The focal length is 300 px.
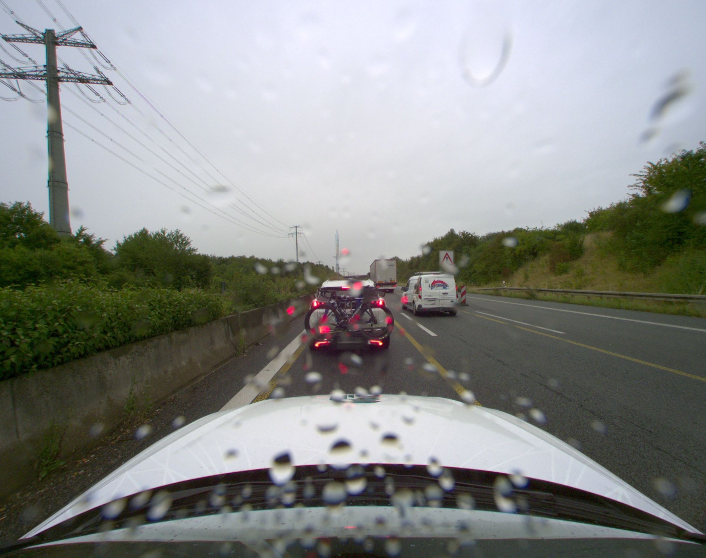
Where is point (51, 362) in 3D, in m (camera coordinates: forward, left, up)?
(2.68, 2.69, -0.73)

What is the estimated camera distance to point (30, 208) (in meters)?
30.3

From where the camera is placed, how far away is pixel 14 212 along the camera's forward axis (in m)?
29.4

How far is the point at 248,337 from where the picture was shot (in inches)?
288

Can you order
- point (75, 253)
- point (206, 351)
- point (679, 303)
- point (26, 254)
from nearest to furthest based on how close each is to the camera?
1. point (206, 351)
2. point (679, 303)
3. point (26, 254)
4. point (75, 253)

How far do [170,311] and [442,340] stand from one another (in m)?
5.94

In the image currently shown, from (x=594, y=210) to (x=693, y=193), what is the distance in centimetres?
2252

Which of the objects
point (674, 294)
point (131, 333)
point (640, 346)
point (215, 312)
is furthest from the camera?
point (674, 294)

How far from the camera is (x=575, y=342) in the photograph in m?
7.06

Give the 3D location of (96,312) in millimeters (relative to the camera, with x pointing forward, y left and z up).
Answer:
(3140, 2685, -348)

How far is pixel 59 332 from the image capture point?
9.17 feet

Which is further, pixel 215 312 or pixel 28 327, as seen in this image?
pixel 215 312

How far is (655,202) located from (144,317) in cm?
3020

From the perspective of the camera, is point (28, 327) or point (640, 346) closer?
point (28, 327)

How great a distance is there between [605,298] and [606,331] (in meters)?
9.94

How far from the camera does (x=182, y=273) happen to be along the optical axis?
42.1 meters

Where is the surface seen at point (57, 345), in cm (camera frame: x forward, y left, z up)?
(265, 261, -58)

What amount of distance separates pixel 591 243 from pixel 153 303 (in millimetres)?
35921

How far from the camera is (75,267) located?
2514cm

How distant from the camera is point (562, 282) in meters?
25.2

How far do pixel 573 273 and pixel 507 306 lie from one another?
13.4 metres

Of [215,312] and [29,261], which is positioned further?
[29,261]

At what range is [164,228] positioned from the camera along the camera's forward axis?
3919 cm
